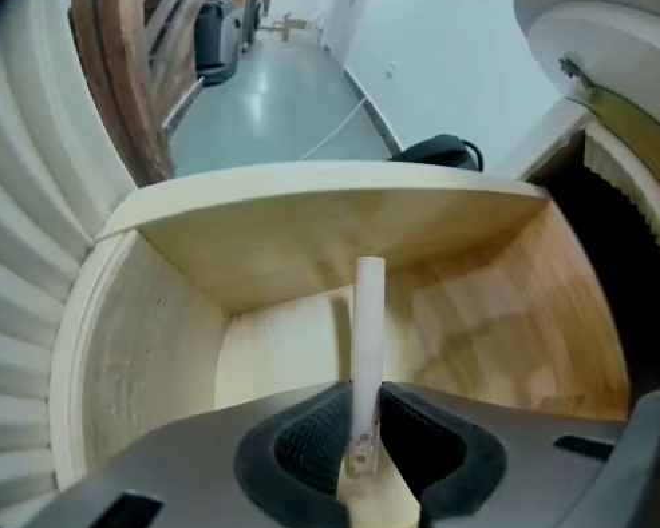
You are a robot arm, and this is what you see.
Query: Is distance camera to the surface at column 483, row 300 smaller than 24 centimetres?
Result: Yep.
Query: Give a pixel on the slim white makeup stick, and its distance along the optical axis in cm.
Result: column 370, row 324, 9 centimetres
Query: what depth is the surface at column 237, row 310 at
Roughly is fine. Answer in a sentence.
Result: The photo places the surface at column 237, row 310 at a depth of 13 centimetres.
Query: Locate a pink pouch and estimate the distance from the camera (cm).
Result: The camera can't see the pink pouch from here.
